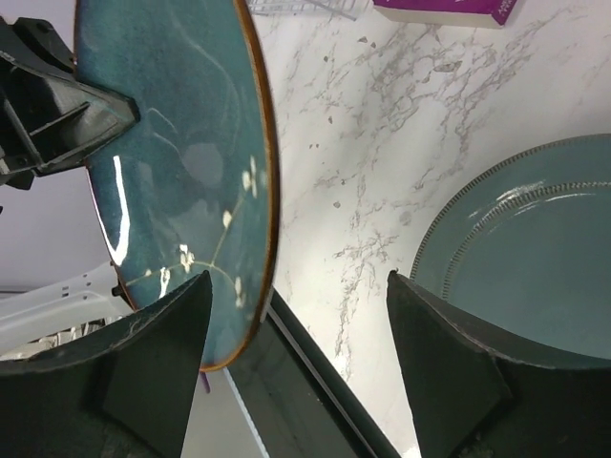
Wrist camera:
> how much farther is the surface at (x=318, y=56) compared to the teal plate near (x=172, y=143)
Give it in m. Reply in plain English.
0.266 meters more distance.
> Estimate the real-world distance between the surface at (x=318, y=56) and the teal plate near (x=172, y=143). Give it in m. Reply in plain English.
Roughly 0.329 meters.
> Calculate the distance from the surface at (x=479, y=92) to the surface at (x=532, y=433). Give it in m. Reply in plain English.
My estimate is 0.292 meters.
> Depth estimate for the surface at (x=532, y=433), please. Give it in m. Reply in plain English.
Approximately 0.060 meters.
> What's the camera depth reading for the surface at (x=29, y=118)? Give it in m. Reply in plain English.
It's roughly 0.242 meters from the lens.
